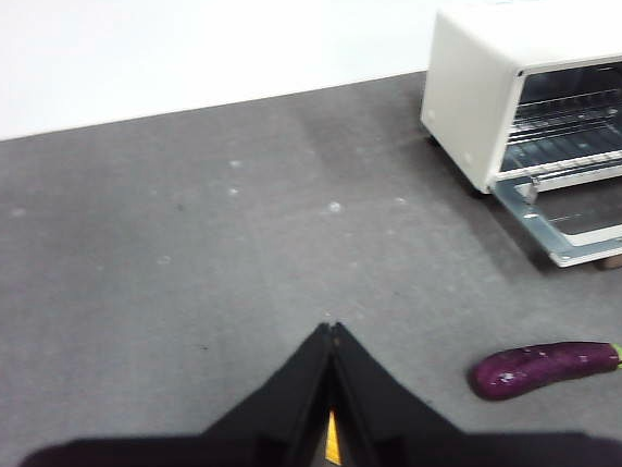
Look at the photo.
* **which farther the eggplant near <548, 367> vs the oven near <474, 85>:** the oven
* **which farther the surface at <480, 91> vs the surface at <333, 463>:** the surface at <480, 91>
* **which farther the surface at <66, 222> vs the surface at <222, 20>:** the surface at <222, 20>
